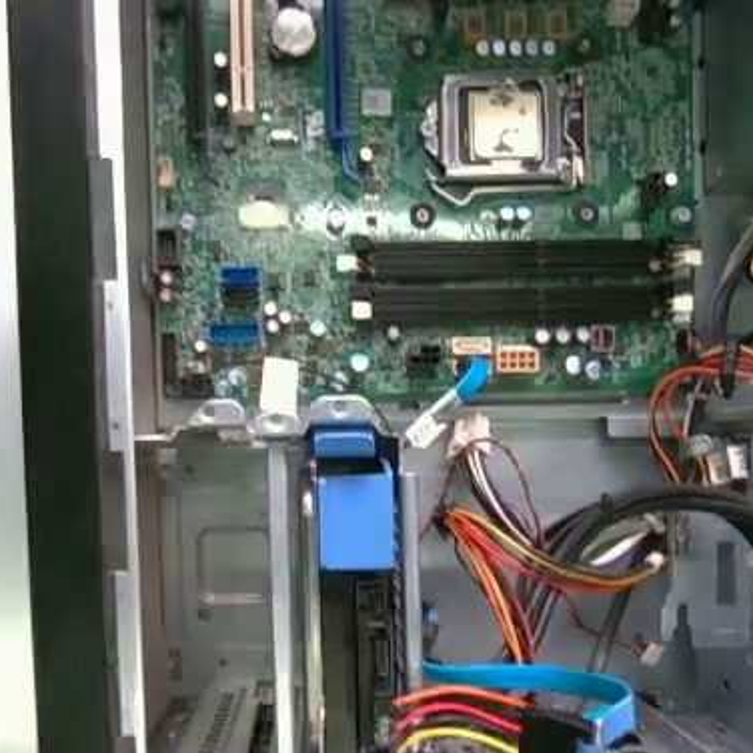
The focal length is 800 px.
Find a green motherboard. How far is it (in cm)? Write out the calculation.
Position in the image: (407, 189)
Edges: (155, 200), (693, 200)
Size in pixels = 693 - 155 = 538 px
Real size ≈ 24.7 cm
Distance from the camera = focal length × real size / size in pixels = 800 × 24.7 / 538 = 36.7 cm
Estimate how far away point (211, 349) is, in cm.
36.0
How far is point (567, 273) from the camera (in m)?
0.358
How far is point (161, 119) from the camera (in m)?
0.357
